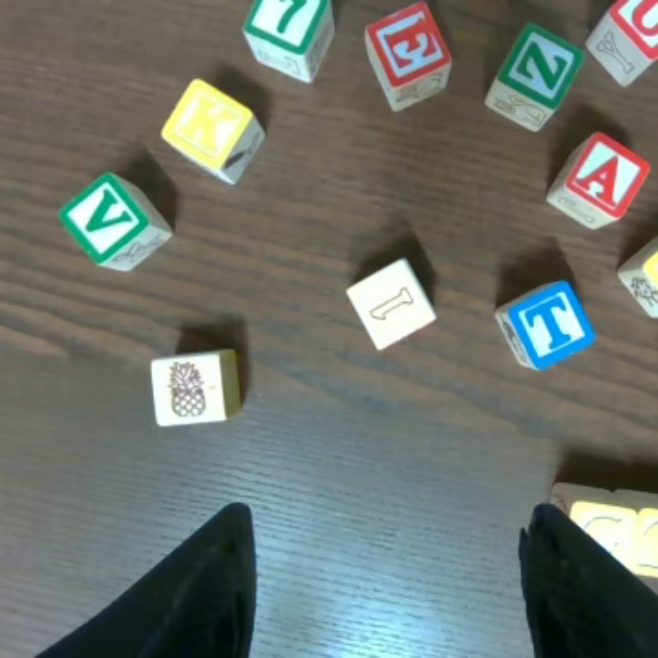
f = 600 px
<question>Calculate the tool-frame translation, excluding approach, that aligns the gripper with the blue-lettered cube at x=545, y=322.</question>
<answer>7.1 centimeters to the right, 3.9 centimeters down</answer>
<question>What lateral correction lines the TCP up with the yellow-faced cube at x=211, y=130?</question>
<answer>7.4 centimeters to the left</answer>
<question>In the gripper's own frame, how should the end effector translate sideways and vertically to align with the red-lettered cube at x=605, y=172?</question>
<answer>9.7 centimeters to the right, 2.0 centimeters up</answer>
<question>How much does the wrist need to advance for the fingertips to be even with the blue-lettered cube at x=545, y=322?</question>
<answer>16.3 centimeters</answer>
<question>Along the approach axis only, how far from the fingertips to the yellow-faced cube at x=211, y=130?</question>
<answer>19.6 centimeters</answer>
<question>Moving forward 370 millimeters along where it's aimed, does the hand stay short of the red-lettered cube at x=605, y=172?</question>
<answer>no</answer>
